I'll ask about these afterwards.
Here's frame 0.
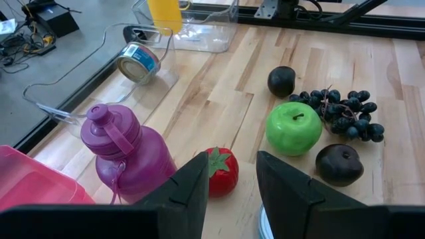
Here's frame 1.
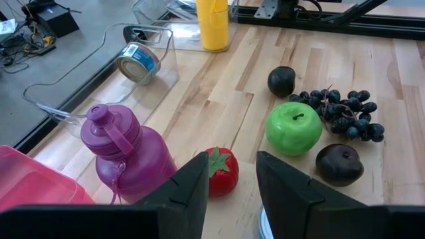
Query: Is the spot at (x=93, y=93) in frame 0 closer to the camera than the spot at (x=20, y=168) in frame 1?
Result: No
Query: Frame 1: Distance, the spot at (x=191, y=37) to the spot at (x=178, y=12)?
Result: 15.5 centimetres
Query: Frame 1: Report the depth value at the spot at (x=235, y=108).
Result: 42.4 centimetres
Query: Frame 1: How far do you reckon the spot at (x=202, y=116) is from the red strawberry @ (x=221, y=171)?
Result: 16.5 centimetres
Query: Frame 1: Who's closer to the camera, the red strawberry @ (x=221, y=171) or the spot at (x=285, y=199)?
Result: The spot at (x=285, y=199)
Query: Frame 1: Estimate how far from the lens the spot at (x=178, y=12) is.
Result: 70.1 centimetres
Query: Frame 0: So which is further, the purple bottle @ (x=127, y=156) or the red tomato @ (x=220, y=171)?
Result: The red tomato
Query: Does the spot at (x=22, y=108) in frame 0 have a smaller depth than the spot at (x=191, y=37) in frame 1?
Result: No
